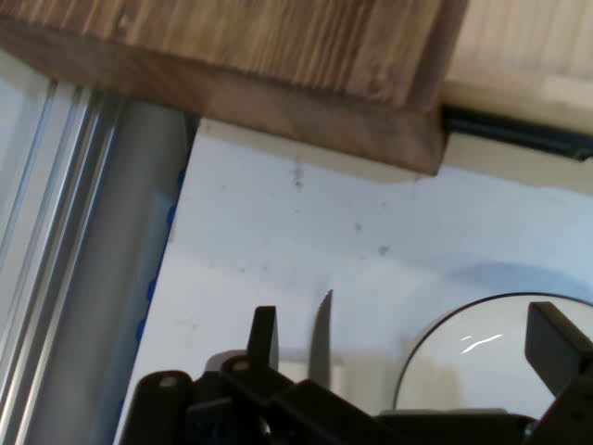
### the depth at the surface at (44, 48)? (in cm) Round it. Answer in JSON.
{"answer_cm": 44}

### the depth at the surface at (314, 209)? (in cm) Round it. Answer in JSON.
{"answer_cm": 45}

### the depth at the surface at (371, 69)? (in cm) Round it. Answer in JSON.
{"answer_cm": 31}

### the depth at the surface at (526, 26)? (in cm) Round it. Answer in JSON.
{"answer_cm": 31}

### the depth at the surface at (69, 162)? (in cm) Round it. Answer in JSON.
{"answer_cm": 53}

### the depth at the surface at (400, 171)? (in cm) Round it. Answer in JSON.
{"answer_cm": 43}

